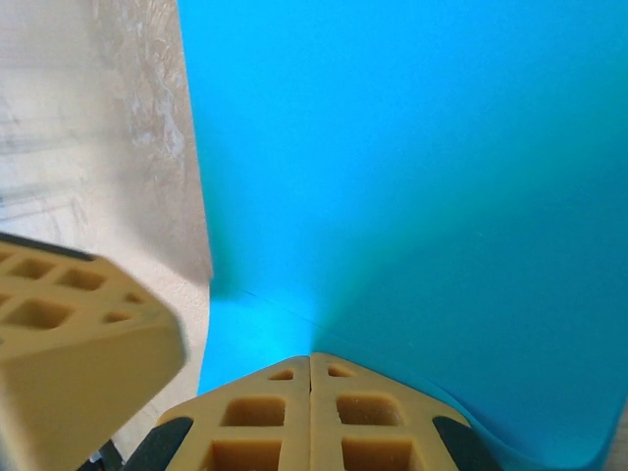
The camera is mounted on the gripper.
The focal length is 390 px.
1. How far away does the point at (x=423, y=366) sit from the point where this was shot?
It's about 2.7 inches away.
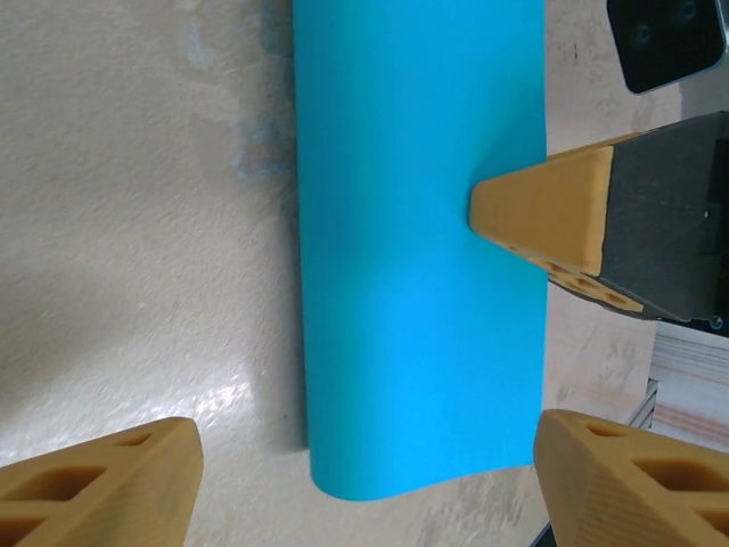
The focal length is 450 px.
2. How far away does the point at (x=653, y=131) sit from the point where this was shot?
It's about 4.7 inches away.
